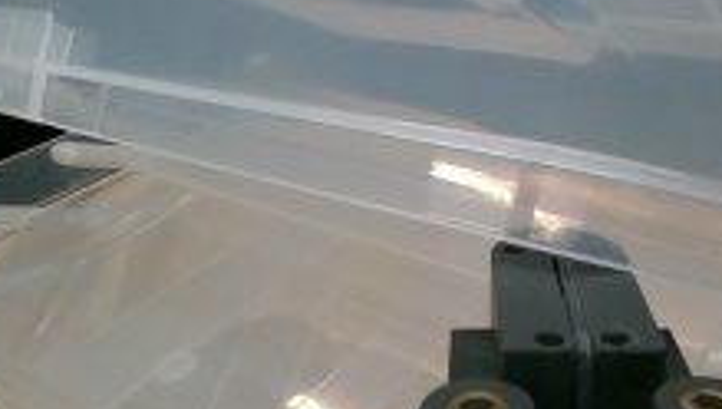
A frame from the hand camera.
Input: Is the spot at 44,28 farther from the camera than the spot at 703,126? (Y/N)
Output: Y
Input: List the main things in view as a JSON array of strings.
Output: ["clear plastic container", "black gripper"]
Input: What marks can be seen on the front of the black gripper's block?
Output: Small dark round holes
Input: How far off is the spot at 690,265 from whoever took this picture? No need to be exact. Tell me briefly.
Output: Around 9 cm.
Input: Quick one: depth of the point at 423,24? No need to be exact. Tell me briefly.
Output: 14 cm or so.
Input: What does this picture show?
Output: A close view of clear plastic, which looks like part of a container, with a black gripper at the lower right.
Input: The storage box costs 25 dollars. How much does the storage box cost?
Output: 25 dollars
